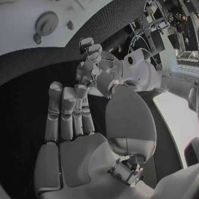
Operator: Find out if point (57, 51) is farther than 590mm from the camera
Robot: No.
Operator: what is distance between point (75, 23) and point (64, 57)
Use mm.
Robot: Roughly 240mm.
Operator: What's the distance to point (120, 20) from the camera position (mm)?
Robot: Roughly 324mm.
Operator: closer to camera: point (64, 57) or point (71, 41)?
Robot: Point (71, 41).
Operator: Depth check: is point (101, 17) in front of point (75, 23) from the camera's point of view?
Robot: No.
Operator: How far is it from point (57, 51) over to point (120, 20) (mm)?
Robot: Roughly 412mm.
